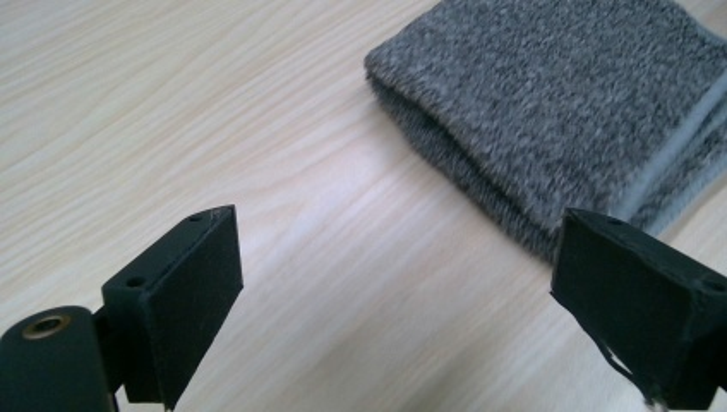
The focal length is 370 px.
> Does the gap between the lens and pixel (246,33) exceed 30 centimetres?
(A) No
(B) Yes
(A) No
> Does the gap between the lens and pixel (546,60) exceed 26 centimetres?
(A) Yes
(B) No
(B) No
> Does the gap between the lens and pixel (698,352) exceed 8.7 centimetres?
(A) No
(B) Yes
(A) No
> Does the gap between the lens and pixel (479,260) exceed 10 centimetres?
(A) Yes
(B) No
(A) Yes
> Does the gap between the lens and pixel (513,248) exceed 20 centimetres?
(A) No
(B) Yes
(A) No
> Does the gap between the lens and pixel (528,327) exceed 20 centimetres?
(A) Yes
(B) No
(B) No
